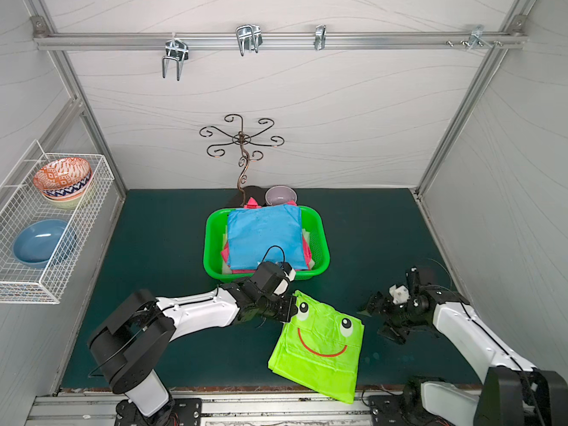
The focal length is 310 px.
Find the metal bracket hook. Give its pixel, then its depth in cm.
(475, 36), 77.8 cm
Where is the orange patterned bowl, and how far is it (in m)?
(60, 179), 0.747 m
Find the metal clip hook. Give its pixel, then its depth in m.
(249, 36), 0.774 m
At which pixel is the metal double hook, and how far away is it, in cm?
(176, 49), 79.6 cm
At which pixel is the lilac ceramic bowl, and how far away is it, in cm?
(274, 195), 115.7 cm
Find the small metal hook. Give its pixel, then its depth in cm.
(320, 39), 79.3 cm
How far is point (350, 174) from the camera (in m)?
1.206
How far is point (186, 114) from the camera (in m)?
1.010
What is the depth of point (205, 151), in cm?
87.3
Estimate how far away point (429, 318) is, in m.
0.631
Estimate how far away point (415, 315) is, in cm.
67.7
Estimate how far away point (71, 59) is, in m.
0.875
